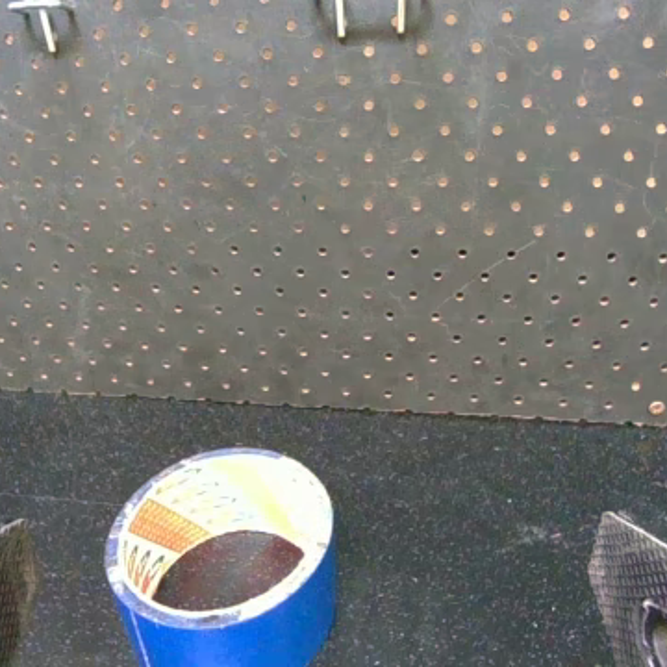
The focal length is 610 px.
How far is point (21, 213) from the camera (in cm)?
36.9
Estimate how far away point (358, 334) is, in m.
0.363
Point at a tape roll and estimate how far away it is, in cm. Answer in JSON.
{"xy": [199, 629], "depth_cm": 19.8}
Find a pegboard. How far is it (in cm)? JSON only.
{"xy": [541, 210], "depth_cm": 31.4}
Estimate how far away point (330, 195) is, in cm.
33.0
